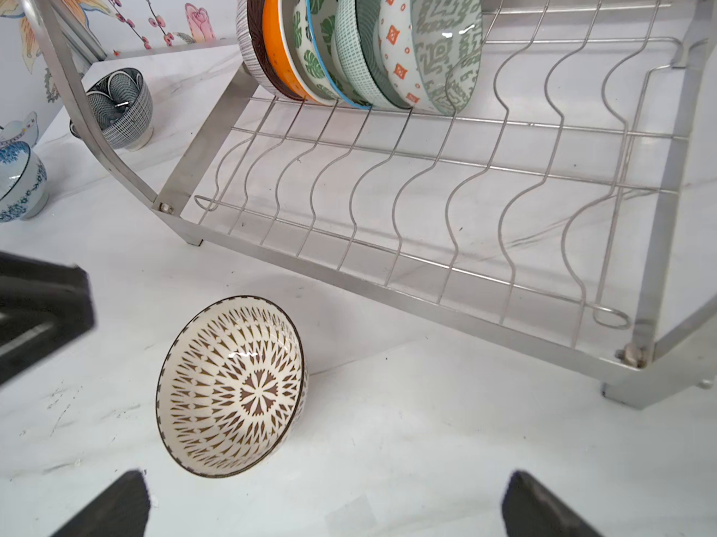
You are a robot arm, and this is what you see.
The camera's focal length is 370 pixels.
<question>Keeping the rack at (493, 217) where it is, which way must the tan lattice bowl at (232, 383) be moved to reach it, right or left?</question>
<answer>Right.</answer>
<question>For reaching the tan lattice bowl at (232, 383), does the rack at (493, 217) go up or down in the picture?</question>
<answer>Down.</answer>
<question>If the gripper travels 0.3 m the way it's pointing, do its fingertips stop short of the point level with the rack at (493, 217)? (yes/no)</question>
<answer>No.</answer>
